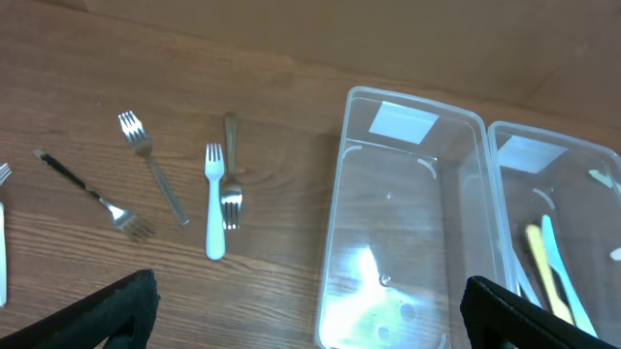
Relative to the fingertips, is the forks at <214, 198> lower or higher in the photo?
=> higher
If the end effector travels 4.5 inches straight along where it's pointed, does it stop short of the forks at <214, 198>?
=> yes
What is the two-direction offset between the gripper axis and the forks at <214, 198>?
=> 4.9 inches to the left; 5.1 inches down
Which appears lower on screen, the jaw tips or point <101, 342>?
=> point <101, 342>
